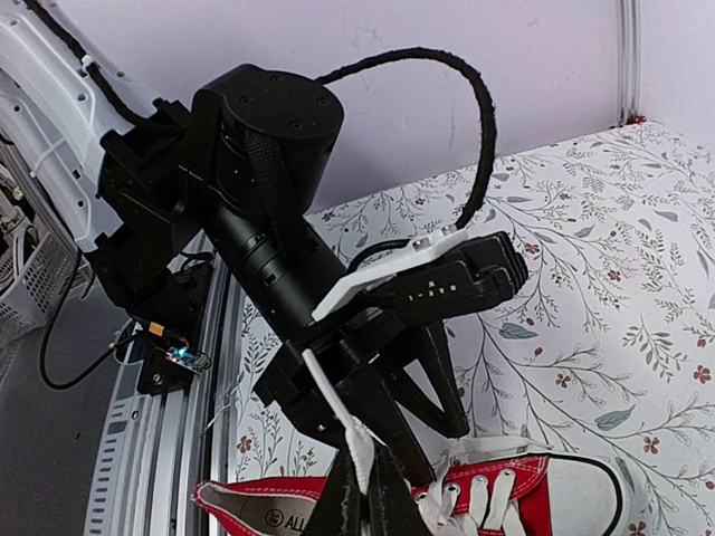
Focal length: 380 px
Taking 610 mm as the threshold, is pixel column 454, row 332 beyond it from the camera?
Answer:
No.
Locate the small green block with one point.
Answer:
This image doesn't seem to have a small green block in it.
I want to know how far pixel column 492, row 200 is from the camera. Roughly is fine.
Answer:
440 mm.
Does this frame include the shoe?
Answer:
Yes.
